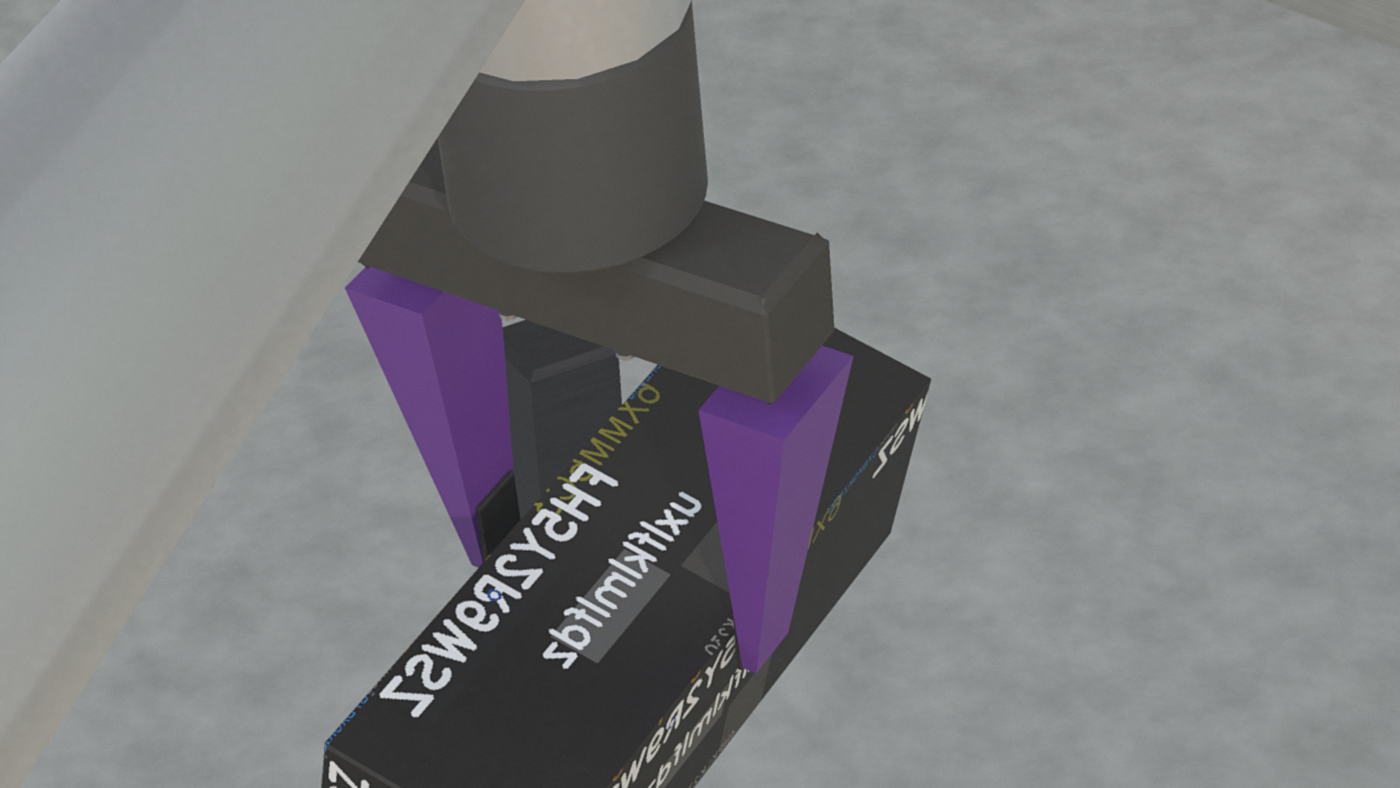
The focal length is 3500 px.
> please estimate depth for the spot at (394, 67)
57.1 centimeters from the camera.
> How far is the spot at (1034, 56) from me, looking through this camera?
Roughly 356.7 centimeters from the viewpoint.
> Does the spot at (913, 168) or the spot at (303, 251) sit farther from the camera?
the spot at (913, 168)
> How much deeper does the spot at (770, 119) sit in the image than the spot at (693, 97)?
Around 267.4 centimeters, I think.
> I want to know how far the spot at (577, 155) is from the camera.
It's about 79.0 centimeters away.
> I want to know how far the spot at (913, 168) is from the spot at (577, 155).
Estimated: 261.1 centimeters.
